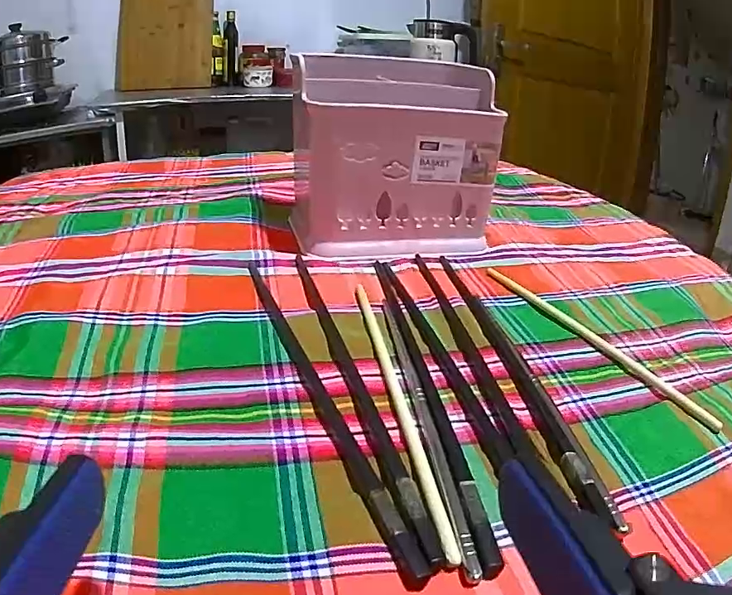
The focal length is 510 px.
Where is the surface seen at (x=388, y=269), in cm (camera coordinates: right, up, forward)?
(1.5, 1.9, 34.2)

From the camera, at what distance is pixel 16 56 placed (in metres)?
1.050

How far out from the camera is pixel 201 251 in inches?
13.52

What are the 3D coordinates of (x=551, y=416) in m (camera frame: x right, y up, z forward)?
(0.085, -0.052, 0.216)

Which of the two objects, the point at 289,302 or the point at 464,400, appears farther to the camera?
the point at 289,302

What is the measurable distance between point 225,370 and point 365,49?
155.8 centimetres

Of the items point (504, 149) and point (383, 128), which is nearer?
point (383, 128)

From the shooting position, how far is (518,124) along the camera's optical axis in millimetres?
1677

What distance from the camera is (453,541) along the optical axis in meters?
0.156

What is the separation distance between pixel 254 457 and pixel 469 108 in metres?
0.313

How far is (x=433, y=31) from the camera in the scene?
1.365 m

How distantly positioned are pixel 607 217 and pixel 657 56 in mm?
3271

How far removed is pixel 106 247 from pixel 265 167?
0.954 ft

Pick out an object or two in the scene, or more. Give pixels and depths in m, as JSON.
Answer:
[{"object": "cutting board", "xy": [164, 26], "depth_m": 1.406}, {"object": "pink utensil basket", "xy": [392, 152], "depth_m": 0.333}, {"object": "plaid-covered table", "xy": [56, 374], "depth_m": 0.213}, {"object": "steamer pot", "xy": [21, 65], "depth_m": 1.066}]

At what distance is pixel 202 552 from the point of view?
145 mm

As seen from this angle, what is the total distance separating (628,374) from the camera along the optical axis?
0.254 meters

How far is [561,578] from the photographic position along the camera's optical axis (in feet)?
0.259

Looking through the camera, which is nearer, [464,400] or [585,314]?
[464,400]
